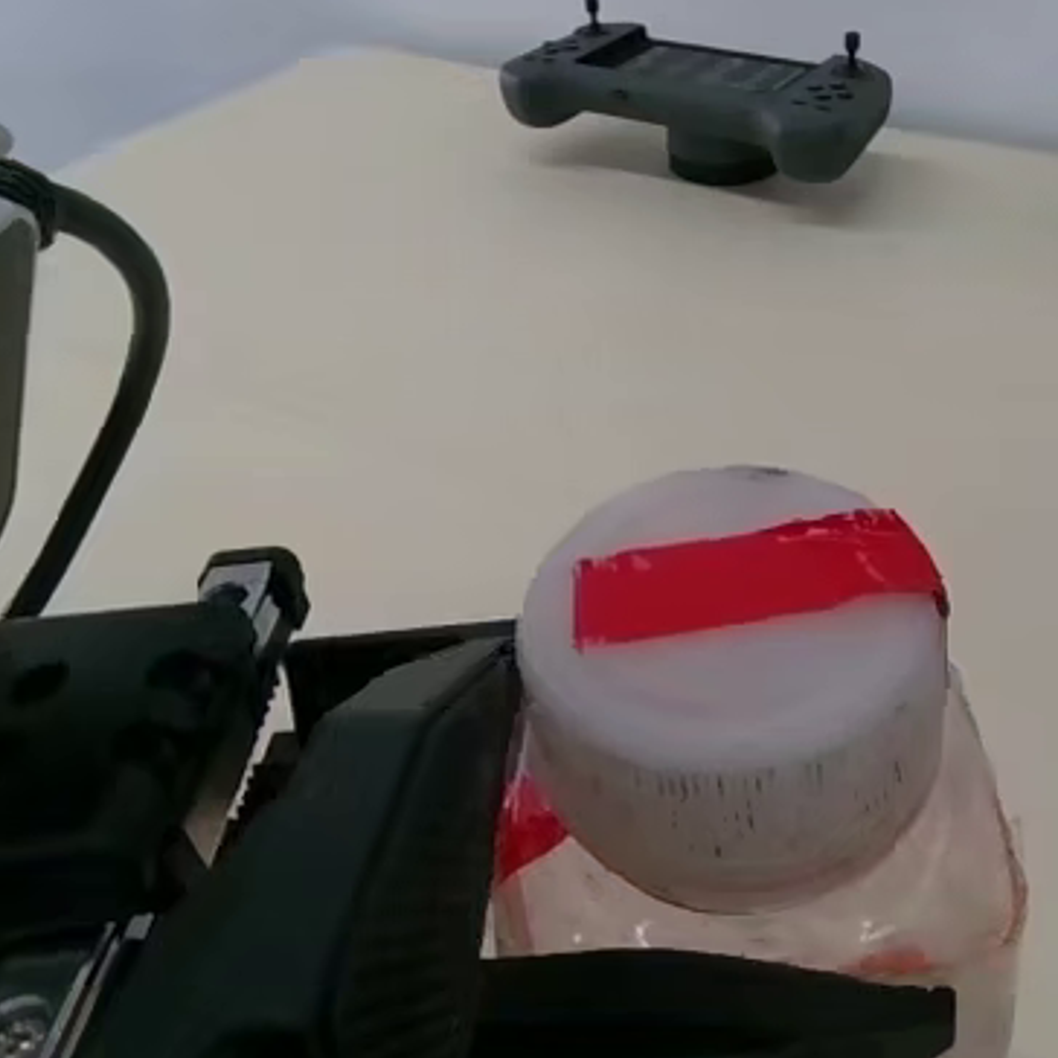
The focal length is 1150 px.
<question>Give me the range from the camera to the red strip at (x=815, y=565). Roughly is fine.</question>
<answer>About 104 mm</answer>
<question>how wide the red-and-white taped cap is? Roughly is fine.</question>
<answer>About 36 mm</answer>
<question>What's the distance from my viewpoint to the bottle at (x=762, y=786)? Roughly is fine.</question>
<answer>About 92 mm</answer>
